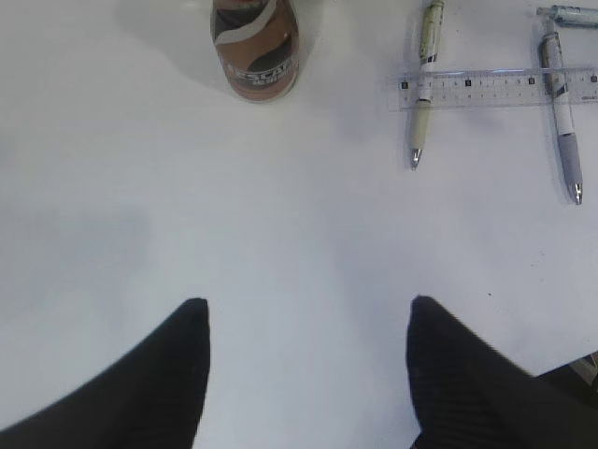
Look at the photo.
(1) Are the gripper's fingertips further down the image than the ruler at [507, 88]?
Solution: yes
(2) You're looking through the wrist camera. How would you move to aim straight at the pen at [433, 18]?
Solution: right 10.2 cm, up 8.3 cm
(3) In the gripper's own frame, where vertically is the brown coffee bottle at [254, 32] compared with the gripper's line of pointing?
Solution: up 7.3 cm
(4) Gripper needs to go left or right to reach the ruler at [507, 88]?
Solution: right
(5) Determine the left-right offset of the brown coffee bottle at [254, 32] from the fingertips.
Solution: left 2.9 cm
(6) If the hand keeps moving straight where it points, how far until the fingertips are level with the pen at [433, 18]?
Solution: 30.1 cm
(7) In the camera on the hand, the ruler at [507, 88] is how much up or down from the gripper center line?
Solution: up 3.0 cm
